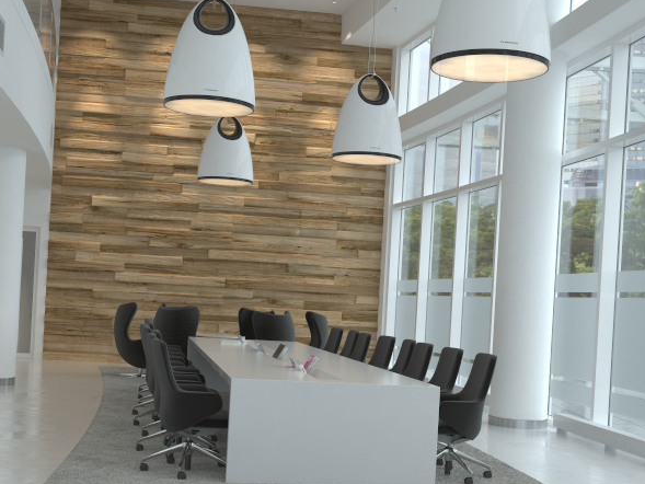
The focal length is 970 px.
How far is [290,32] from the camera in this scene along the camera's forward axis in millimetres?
18365

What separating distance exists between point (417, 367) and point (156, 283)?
31.3 ft

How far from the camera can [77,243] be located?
17553 mm

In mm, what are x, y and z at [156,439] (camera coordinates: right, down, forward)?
(-1465, 1738, 8417)

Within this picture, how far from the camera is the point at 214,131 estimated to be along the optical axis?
49.1ft

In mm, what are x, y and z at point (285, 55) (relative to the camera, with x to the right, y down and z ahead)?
(-698, -3459, 18335)

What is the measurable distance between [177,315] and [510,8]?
7878mm

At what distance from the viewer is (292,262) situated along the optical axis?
18.1 meters

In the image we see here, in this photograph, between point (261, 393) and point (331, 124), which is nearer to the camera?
point (261, 393)

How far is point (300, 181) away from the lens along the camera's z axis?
59.8ft

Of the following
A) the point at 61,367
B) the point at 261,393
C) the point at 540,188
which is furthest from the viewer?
the point at 61,367

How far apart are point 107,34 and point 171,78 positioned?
941 cm

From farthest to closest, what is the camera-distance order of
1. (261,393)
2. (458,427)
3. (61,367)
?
1. (61,367)
2. (458,427)
3. (261,393)

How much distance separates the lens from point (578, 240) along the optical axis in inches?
449

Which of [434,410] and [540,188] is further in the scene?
[540,188]

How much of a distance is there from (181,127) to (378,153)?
23.5 ft

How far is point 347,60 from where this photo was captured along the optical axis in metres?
18.5

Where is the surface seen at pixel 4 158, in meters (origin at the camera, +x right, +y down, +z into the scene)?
(-4.07, -1.07, 12.46)

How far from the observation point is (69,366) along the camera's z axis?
637 inches

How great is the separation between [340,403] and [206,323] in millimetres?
11309

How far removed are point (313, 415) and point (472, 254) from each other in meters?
8.46

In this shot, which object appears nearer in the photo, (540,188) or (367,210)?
(540,188)

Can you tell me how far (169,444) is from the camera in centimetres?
755
